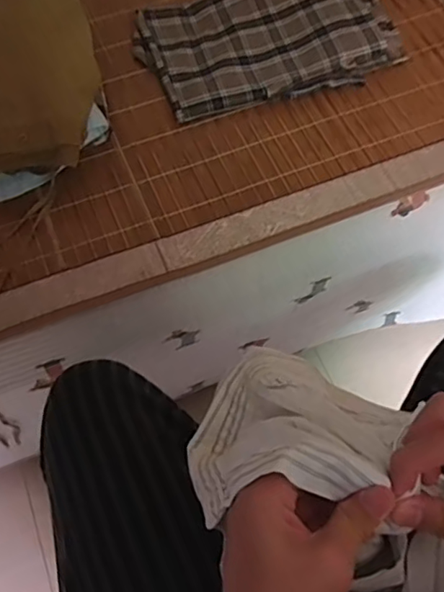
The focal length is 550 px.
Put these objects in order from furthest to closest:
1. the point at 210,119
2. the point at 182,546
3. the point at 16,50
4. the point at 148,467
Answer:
the point at 210,119 → the point at 16,50 → the point at 148,467 → the point at 182,546

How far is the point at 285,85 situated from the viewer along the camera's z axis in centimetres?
75.0

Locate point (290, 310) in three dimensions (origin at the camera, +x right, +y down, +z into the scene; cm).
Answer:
(9.9, 2.0, 79.9)

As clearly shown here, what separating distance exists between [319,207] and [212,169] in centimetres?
14.6

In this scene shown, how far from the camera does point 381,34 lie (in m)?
0.76

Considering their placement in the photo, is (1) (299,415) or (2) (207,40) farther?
(2) (207,40)

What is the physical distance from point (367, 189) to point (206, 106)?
0.787 ft

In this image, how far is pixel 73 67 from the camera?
64.6 cm

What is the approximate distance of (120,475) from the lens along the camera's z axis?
1.581 feet

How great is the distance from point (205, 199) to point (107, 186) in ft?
0.42

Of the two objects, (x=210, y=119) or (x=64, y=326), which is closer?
(x=64, y=326)

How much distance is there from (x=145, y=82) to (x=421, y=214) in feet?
1.36

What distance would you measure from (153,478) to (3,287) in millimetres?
303

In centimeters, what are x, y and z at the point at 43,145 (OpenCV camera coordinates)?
(-20.5, -17.3, 63.6)

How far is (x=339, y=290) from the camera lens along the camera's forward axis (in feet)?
2.69

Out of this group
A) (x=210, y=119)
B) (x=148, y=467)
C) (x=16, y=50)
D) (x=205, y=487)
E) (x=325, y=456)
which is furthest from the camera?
(x=210, y=119)

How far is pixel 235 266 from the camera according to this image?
678 mm

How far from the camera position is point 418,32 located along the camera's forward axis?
2.709 ft

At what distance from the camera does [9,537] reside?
987mm

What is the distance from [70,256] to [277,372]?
0.34m

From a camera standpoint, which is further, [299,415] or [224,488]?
[299,415]

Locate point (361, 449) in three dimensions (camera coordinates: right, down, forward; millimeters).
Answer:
(89, 97, 354)

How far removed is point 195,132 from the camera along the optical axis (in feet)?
2.44
